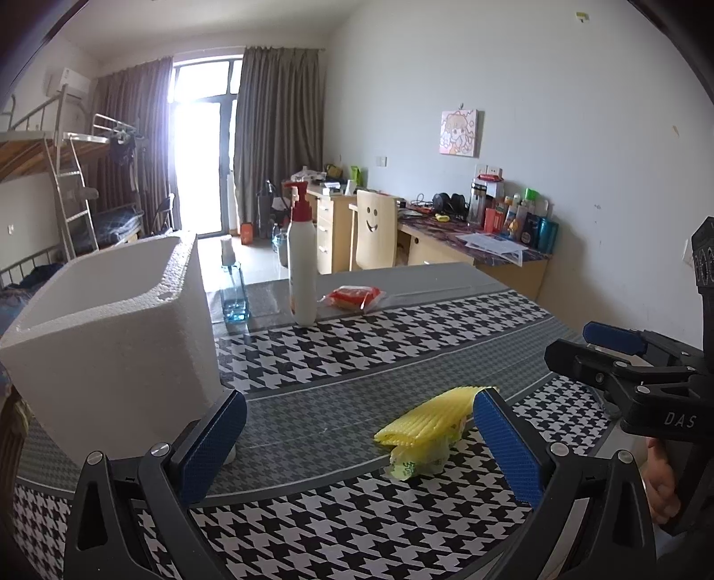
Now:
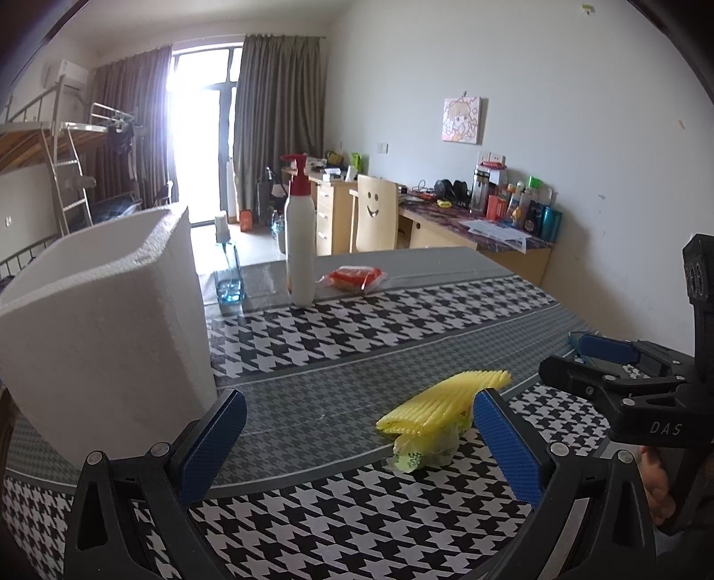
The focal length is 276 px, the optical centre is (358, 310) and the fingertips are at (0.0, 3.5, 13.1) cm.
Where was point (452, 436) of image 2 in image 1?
[442, 447]
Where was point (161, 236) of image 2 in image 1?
[177, 270]
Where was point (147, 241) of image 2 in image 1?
[165, 275]
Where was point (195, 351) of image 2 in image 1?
[209, 372]
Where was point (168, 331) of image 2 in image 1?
[189, 359]
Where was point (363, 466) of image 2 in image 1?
[362, 475]
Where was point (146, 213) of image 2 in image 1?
[157, 239]
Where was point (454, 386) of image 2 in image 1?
[446, 401]
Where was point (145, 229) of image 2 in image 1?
[160, 261]
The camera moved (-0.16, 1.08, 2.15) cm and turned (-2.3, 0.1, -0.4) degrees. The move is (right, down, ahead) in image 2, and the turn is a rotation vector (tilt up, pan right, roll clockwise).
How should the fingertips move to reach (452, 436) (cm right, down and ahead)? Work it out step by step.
Same point in image 1: (442, 447)
Lens distortion: large, but it has little effect on this depth
Corrected for the turn = (442, 447) rotated by (2.3, -0.1, 0.4) degrees = (439, 434)
Shift in x = 439 - 452 = -13 px
Pixels from centre = 439 - 358 = 81 px
Depth = (focal length * move right - pixels from centre * move ahead) / shift = (276 * (-0.16) - 81 * 2.15) / (-13) = (-44.16 - 174.15) / (-13) = -218.31 / (-13) = 16.8 cm
Right of the camera: about 6.4 cm
Down from the camera: about 8.6 cm
From the fingertips = (right, down, depth) - fingertips = (6.4, 8.6, 16.8) - (0.0, 3.5, 13.1) = (6.4, 5.1, 3.7) cm
Would closing now pinch that exact spot? no
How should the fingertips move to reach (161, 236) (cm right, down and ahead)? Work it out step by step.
Same point in image 1: (177, 270)
Lens distortion: too large to triangulate
Estimated depth: about 12.8 cm
Right of the camera: about -11.7 cm
Down from the camera: about -4.4 cm
From the fingertips = (right, down, depth) - fingertips = (-11.7, -4.4, 12.8) - (0.0, 3.5, 13.1) = (-11.7, -7.9, -0.3) cm
Would closing now pinch that exact spot? no
